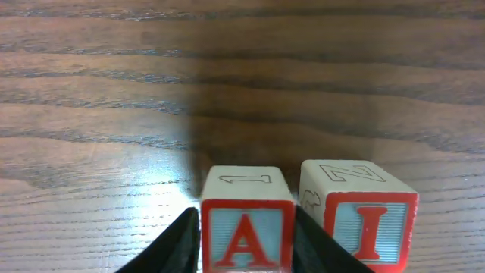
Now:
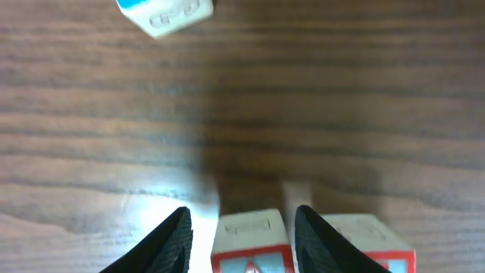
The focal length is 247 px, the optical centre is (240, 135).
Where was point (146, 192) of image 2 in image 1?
[116, 140]
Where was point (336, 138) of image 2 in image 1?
[334, 71]
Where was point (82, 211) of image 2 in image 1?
[46, 163]
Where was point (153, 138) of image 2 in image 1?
[119, 76]
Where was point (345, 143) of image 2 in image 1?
[344, 78]
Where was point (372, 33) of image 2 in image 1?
out of view
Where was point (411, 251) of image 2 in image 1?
[413, 193]
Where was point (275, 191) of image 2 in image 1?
[263, 135]
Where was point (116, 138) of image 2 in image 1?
[75, 77]
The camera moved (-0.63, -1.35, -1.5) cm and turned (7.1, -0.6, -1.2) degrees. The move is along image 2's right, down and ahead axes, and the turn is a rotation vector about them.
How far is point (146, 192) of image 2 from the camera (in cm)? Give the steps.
In image 1: (116, 140)
Lens distortion: small
Without the rotation = (116, 140) rotated by (-7.1, 0.6, 1.2) degrees = (118, 168)
Shift in x = 118 − 146 = -28 px
Pixels from centre = 118 − 240 = -122 px
Depth = (focal length × move right − pixels from centre × move ahead) ÷ shift = (247 × (-0.63) − (-122) × (-1.5)) ÷ (-28) = (-155.61 − 183) ÷ (-28) = -338.61 ÷ (-28) = 12.1 cm
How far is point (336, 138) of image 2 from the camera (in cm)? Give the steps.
In image 1: (334, 71)
Lens distortion: small
Without the rotation = (334, 71) rotated by (-7.1, 0.6, 1.2) degrees = (336, 105)
Shift in y = 105 − 138 = -33 px
Pixels from centre = 105 − 135 = -30 px
Depth = (focal length × move down − pixels from centre × move ahead) ÷ shift = (247 × (-1.35) − (-30) × (-1.5)) ÷ (-33) = (-333.45 − 45) ÷ (-33) = -378.45 ÷ (-33) = 11.5 cm
